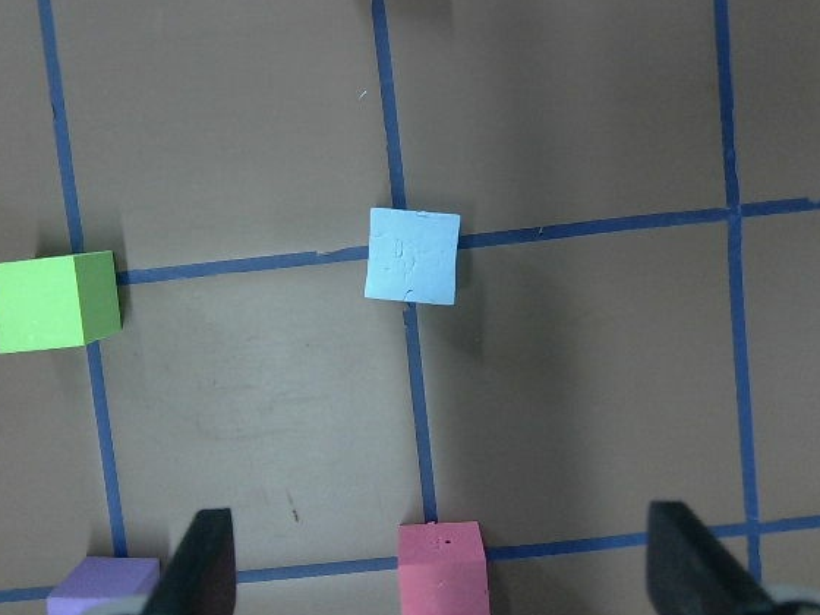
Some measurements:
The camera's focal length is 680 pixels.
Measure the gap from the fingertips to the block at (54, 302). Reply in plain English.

Looks like 0.369m.

